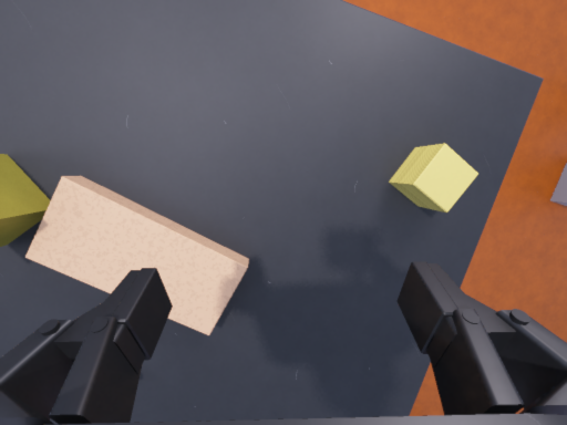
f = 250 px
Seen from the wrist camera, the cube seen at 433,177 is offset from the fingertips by 11.2 centimeters to the right.
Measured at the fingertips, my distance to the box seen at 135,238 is 14.0 centimeters.
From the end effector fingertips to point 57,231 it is 18.4 centimeters.
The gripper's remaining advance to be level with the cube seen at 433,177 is 9.6 centimeters.
